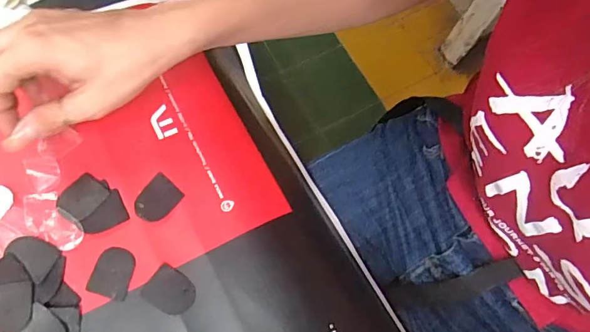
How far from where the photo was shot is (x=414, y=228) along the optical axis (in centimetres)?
49.2

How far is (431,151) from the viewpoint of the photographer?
485 mm

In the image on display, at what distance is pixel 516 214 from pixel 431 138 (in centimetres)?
15.5

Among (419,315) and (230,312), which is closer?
(230,312)

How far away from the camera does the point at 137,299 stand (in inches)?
12.92

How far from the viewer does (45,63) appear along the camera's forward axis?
281 millimetres

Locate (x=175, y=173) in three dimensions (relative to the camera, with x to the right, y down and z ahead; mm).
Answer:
(-93, 6, 359)

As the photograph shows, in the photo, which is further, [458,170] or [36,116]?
[458,170]

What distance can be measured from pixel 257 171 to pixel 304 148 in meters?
0.781

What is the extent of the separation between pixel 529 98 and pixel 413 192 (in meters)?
0.227

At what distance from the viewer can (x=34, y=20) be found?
0.283 meters

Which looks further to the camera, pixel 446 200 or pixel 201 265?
pixel 446 200

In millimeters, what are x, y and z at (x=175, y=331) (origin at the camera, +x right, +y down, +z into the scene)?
(-84, 116, 325)

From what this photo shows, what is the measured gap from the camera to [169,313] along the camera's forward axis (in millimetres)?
328

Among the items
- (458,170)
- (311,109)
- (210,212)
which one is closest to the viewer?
(210,212)

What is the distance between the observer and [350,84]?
1164mm

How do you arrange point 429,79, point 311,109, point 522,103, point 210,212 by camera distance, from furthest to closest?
1. point 429,79
2. point 311,109
3. point 210,212
4. point 522,103

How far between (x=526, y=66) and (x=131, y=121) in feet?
0.932

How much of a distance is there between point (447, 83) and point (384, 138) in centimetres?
86.9

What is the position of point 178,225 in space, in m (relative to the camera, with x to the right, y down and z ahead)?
(-0.087, 0.044, 0.347)

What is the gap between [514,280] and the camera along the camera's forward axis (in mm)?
430

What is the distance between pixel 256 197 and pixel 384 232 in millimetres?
195

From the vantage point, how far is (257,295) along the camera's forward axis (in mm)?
337
